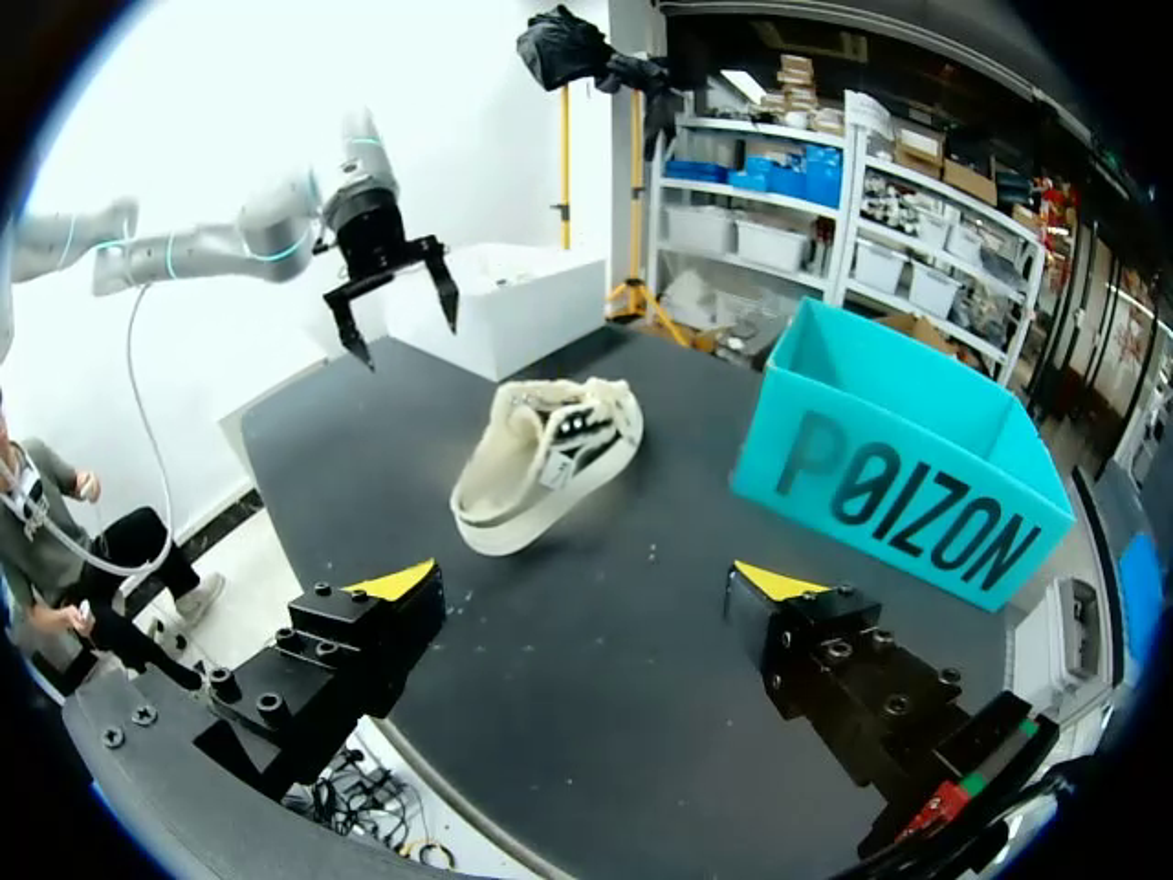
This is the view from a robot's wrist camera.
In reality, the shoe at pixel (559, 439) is 5.0 inches wide.
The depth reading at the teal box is 10.4 inches.
